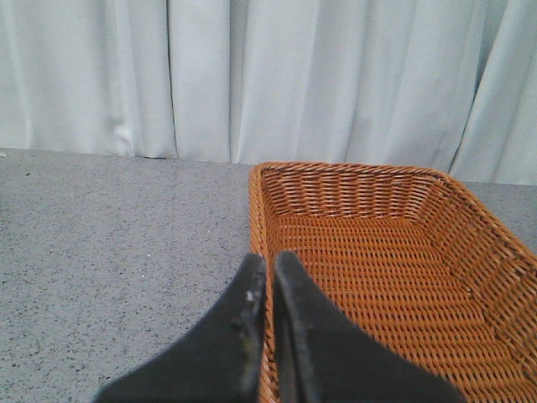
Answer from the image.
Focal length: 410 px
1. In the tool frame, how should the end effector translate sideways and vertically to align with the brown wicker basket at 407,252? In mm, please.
Shift 151 mm to the right and 150 mm down.
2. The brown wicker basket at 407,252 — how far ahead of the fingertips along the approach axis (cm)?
About 28.8 cm along the axis.
